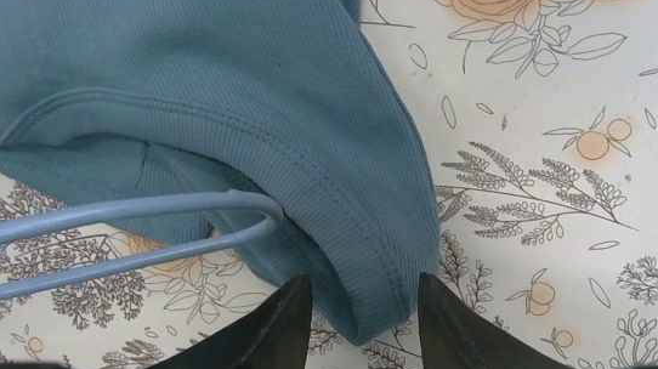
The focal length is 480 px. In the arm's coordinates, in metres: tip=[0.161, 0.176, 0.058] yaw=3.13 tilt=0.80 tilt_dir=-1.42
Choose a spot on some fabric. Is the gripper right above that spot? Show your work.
Fabric: at (158, 61)
Going straight down, the gripper lands at: (368, 280)
Offset right in the picture: about -0.071 m
Offset up in the picture: about 0.072 m
Picture right, in the arm's axes = (cos(yaw), sin(yaw)) = (cos(3.13), sin(3.13)) = (-1.000, 0.012)
Picture up, in the arm's axes = (-sin(yaw), cos(yaw)) = (-0.012, -1.000)
Move = offset right * picture right + offset up * picture up = -0.071 * (-1.000, 0.012) + 0.072 * (-0.012, -1.000) = (0.070, -0.073) m
Target = tip + move = (0.161, 0.176) + (0.070, -0.073) = (0.231, 0.103) m
Distance to move = sqrt(0.070^2 + (-0.073)^2) = 0.101 m
Lined up (within 0.02 m)? 0.101 >= 0.02, so no
